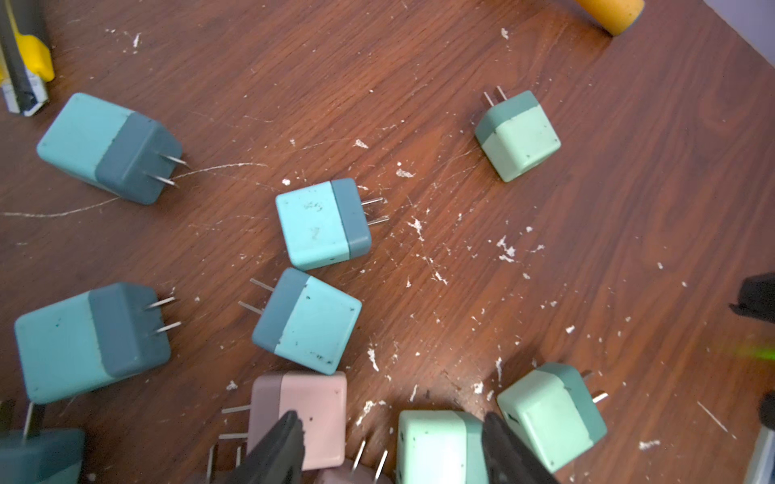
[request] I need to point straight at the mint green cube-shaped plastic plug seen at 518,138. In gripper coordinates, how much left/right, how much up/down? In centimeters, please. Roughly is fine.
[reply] Right 9 cm, then up 8 cm.
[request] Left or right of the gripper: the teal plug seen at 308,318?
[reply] Left.
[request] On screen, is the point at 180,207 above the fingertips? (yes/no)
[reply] Yes.
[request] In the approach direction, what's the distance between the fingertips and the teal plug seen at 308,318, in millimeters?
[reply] 49 mm.
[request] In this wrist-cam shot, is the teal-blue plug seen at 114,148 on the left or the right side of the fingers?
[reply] Left.
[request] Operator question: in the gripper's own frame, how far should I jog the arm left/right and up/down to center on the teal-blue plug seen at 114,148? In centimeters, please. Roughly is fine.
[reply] Left 14 cm, then up 7 cm.
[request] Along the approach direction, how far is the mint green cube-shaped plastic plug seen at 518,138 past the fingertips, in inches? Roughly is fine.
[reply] 5 in.
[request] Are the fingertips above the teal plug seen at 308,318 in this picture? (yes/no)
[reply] No.
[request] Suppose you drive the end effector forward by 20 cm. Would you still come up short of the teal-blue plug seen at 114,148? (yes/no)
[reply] No.
